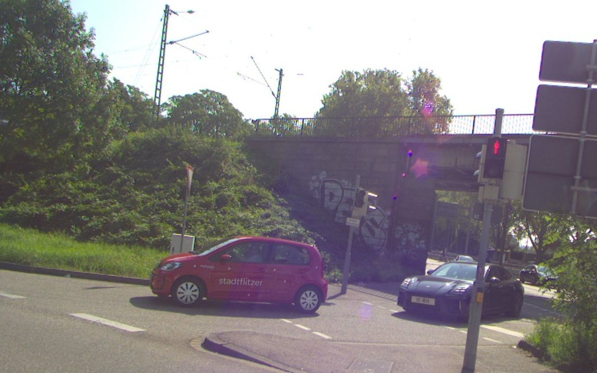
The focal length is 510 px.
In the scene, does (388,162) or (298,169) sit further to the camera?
(298,169)

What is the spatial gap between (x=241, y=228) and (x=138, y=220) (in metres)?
3.60

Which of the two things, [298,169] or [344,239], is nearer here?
[344,239]

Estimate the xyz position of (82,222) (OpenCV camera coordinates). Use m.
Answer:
(-7.79, 1.33, 20.03)

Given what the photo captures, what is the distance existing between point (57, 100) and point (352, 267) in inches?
430

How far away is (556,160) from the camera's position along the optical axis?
7505 mm

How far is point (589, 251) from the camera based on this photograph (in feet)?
23.7

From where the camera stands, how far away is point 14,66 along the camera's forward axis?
17163 millimetres

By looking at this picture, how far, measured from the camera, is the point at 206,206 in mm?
20976

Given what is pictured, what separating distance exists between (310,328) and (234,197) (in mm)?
13704

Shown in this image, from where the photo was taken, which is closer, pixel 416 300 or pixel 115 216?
pixel 416 300

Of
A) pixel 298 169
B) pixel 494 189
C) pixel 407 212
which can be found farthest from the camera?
pixel 298 169

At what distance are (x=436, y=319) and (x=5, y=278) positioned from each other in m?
9.45

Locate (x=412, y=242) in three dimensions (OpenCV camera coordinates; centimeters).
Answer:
(539, 251, 2340)

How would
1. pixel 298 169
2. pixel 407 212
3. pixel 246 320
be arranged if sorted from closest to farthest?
pixel 246 320
pixel 407 212
pixel 298 169

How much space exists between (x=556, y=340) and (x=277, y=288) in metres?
5.43

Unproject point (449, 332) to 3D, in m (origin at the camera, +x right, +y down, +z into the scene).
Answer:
(3.10, 2.86, 9.90)

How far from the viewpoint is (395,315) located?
11.8 m

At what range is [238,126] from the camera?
69.2m

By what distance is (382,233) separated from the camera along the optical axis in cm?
2408

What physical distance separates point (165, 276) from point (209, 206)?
11.1 m

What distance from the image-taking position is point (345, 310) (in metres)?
11.9

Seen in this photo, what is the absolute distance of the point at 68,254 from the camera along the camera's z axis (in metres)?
14.1
